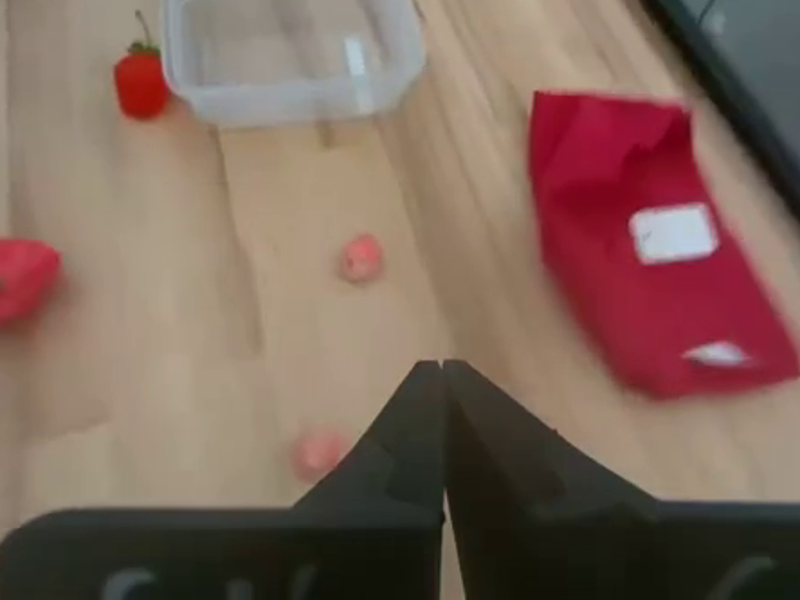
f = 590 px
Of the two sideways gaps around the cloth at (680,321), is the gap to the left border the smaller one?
No.

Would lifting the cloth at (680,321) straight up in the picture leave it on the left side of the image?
No.

